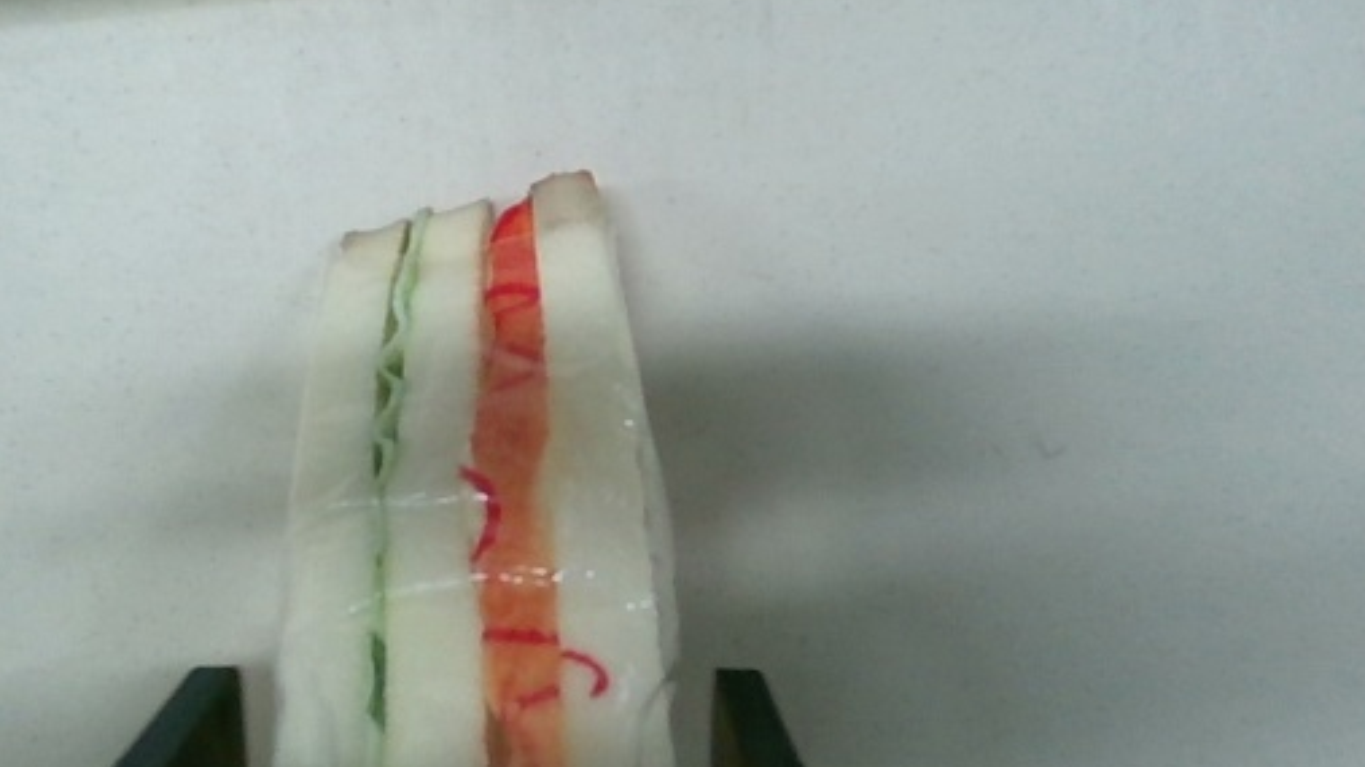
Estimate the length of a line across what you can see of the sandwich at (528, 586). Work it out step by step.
True size ≈ 4.7 cm
Edges: (286, 586), (674, 586)
Apparent size = 674 − 286 = 388 px
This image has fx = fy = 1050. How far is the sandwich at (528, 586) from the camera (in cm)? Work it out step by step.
Distance from the camera = focal length × true size / apparent size = 1050 × 4.7 / 388 = 12.7 cm
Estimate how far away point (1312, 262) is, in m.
0.200
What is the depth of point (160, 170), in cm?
17.9
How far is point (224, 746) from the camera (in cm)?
14.6
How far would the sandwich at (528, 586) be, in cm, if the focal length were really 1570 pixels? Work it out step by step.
Distance from the camera = focal length × true size / apparent size = 1570 × 4.7 / 388 = 19.0 cm
